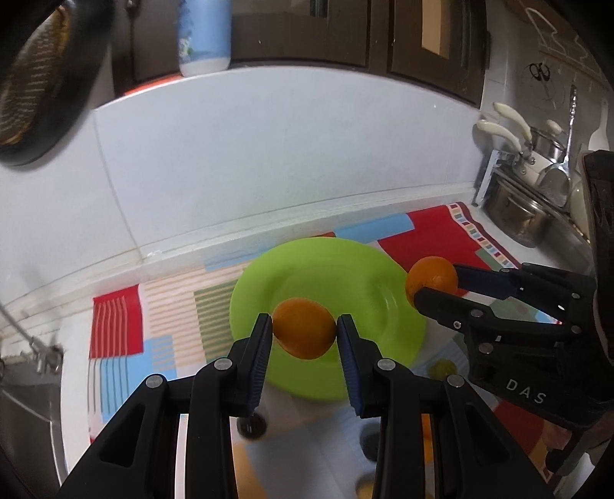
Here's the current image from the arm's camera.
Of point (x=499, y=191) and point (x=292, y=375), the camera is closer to point (x=292, y=375).
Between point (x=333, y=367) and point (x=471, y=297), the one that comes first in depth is point (x=333, y=367).
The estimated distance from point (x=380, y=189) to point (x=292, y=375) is 30.7 centimeters.
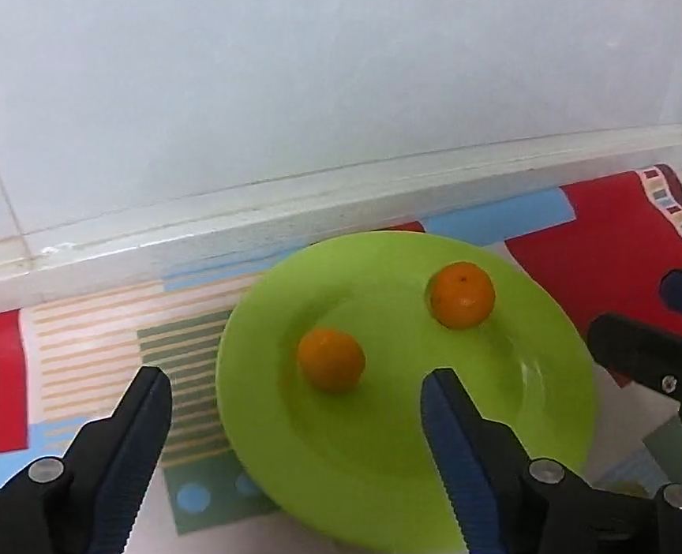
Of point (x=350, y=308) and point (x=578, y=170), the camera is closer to point (x=350, y=308).
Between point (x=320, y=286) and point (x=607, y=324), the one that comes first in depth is point (x=607, y=324).
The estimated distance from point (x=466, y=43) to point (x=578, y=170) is 18.8 centimeters.
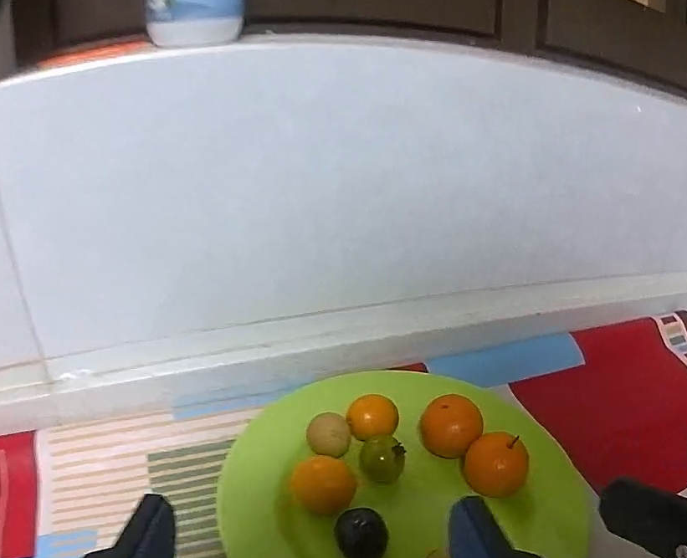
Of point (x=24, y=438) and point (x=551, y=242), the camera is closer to point (x=24, y=438).
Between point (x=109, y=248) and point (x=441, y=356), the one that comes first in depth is point (x=109, y=248).
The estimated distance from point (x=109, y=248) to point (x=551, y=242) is 33.9 centimeters.
